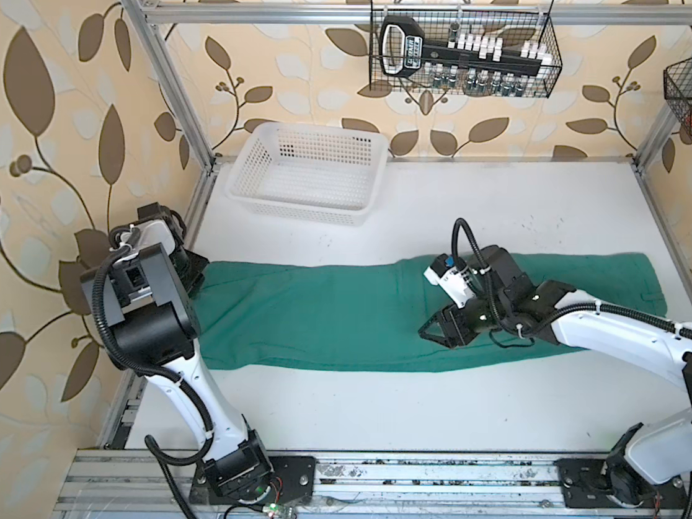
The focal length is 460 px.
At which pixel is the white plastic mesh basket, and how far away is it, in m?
(330, 175), 1.192 m
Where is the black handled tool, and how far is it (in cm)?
(404, 53), 87.0 cm
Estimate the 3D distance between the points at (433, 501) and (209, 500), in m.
0.361
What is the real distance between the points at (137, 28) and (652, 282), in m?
1.190
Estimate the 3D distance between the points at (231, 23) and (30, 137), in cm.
45.0
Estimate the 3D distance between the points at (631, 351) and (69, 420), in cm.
87.4
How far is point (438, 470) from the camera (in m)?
0.769
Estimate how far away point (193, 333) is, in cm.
54.7
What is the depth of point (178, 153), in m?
1.148
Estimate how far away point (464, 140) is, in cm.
122.2
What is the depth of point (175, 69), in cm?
105.5
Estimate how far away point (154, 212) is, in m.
0.822
